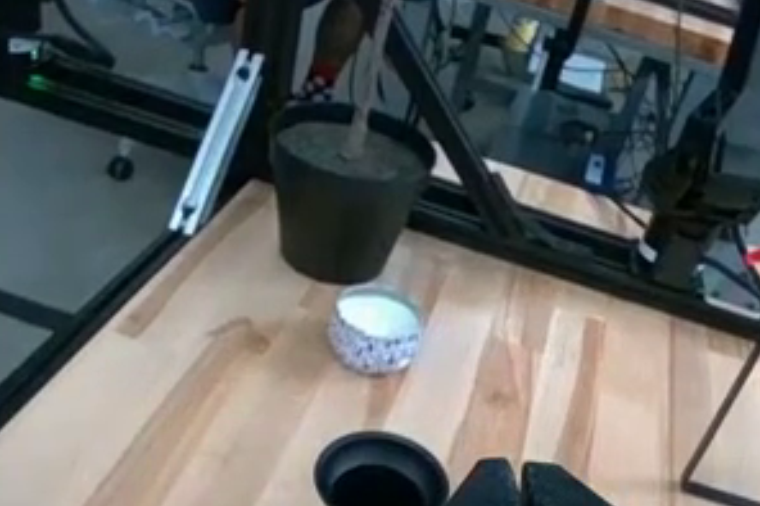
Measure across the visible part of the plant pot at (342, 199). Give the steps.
Physical size ≈ 9.6 cm
Edge pixels: (272, 171), (406, 215)
Apparent size = √((406 - 272)² + (215 - 171)²) = 141 px
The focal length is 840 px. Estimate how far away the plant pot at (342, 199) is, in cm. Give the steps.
Distance = focal length · physical size / apparent size = 840 · 9.6 / 141 = 57.2 cm
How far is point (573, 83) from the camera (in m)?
2.72
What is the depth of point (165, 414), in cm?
47.8
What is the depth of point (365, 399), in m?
0.53
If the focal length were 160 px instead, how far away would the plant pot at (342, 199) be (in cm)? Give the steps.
Distance = focal length · physical size / apparent size = 160 · 9.6 / 141 = 10.9 cm
